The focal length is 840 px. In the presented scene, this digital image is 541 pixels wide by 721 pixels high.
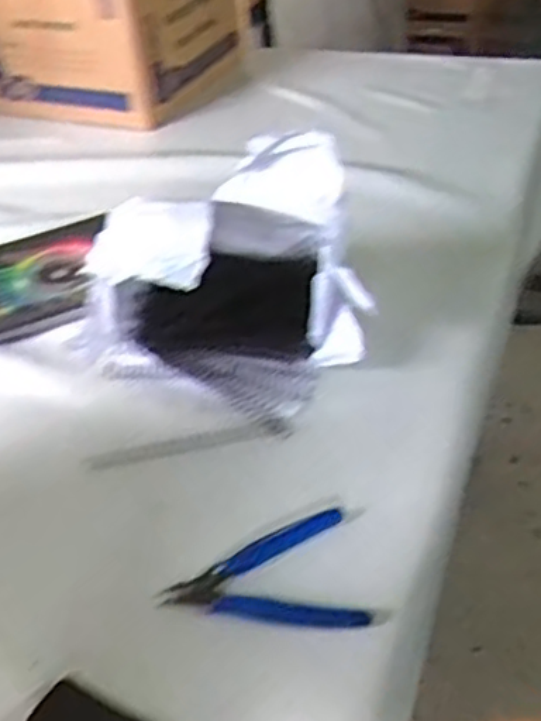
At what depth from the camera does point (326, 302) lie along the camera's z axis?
2.078ft

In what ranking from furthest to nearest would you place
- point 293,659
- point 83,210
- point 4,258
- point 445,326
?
point 83,210 → point 4,258 → point 445,326 → point 293,659

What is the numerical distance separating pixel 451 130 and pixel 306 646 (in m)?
0.720

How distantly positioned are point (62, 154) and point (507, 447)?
1.011m

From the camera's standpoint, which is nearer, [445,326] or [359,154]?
[445,326]

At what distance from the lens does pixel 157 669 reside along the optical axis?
0.479 meters

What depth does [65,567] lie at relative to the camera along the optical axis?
1.788ft

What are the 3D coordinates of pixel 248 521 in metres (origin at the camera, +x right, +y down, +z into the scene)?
(-0.014, 0.104, 0.560)

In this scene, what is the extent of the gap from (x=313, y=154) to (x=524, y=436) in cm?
118.7

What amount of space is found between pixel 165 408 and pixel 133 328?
94mm

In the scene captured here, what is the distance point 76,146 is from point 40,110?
0.067m

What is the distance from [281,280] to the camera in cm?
79.9

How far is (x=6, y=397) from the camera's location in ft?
2.166

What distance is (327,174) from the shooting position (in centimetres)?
60.1

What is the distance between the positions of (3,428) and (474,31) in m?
1.853

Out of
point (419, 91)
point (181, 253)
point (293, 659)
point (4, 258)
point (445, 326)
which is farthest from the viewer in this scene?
point (419, 91)

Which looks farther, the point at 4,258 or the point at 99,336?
the point at 4,258

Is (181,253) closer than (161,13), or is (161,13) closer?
(181,253)

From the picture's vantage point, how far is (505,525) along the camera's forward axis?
1.485m

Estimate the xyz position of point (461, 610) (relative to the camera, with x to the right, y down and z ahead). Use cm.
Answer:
(29.5, 38.2, 134.2)

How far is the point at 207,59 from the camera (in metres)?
1.149

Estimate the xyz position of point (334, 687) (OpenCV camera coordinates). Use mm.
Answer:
(33, 170, 458)

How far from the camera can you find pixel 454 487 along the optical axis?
1.992ft
